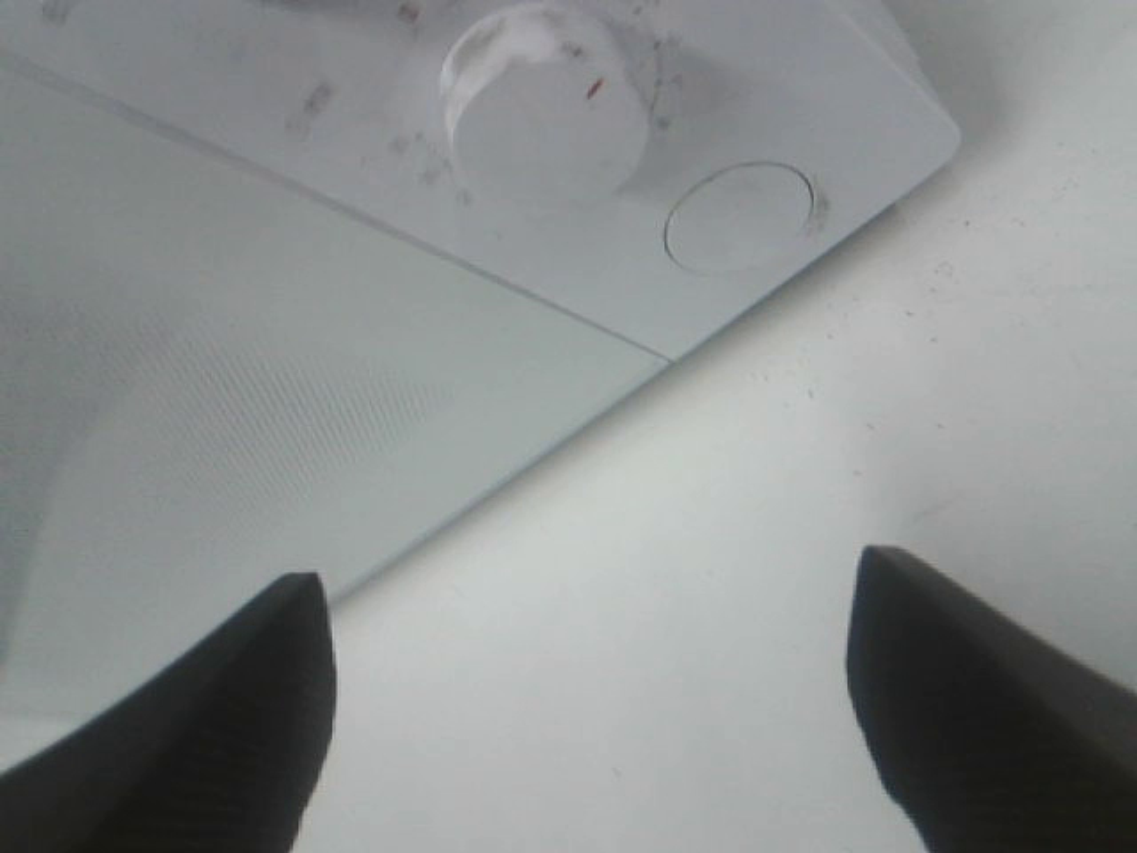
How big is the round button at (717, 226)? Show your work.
Physical size ≈ 3.6 cm
Opposite edges: (666, 247), (813, 188)
Size in the image = sqrt((813 - 666)^2 + (247 - 188)^2) = 158 px
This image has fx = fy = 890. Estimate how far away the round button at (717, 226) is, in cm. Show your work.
Distance from the camera = focal length * physical size / size in the image = 890 * 3.6 / 158 = 20.3 cm
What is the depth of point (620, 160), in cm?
16.8
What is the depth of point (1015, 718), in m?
0.087
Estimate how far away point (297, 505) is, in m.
0.286
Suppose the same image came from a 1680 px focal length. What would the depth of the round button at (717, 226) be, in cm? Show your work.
Distance from the camera = focal length * physical size / size in the image = 1680 * 3.6 / 158 = 38.3 cm
